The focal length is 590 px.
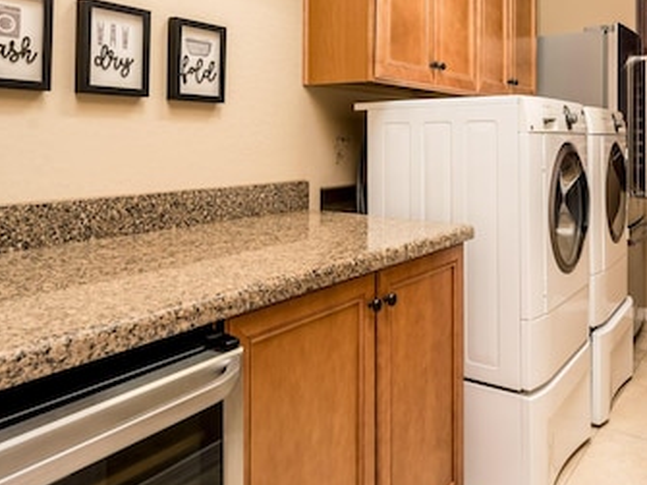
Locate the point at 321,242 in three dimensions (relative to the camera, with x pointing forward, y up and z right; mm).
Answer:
(1476, 3, -1)

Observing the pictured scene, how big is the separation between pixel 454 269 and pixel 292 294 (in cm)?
73

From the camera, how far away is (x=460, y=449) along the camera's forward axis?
5.85ft

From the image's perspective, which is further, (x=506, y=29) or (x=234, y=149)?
(x=506, y=29)

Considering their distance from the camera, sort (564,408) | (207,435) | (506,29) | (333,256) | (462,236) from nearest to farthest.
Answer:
1. (207,435)
2. (333,256)
3. (462,236)
4. (564,408)
5. (506,29)

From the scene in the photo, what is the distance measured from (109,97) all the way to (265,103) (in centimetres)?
59

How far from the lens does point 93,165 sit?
1.58 metres

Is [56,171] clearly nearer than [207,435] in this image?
No

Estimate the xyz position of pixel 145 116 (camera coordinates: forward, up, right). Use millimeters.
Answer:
(1697, 363, -504)

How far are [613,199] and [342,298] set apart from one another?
1820 mm

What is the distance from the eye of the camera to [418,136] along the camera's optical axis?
200 centimetres

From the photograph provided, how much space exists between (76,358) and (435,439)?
114 centimetres

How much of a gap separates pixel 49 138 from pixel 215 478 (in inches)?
37.0

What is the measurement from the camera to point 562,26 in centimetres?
391

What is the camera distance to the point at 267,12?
201 centimetres

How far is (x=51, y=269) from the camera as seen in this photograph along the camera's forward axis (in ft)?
3.91

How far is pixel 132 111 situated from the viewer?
1663mm

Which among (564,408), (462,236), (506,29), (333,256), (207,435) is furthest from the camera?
(506,29)

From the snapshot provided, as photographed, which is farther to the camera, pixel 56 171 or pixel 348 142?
pixel 348 142

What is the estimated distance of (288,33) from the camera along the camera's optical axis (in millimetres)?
2099

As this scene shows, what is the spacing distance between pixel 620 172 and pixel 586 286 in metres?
0.74

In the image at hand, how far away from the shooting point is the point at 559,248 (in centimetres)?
200

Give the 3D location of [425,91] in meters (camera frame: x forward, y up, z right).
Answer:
(2.48, 0.66, 0.45)
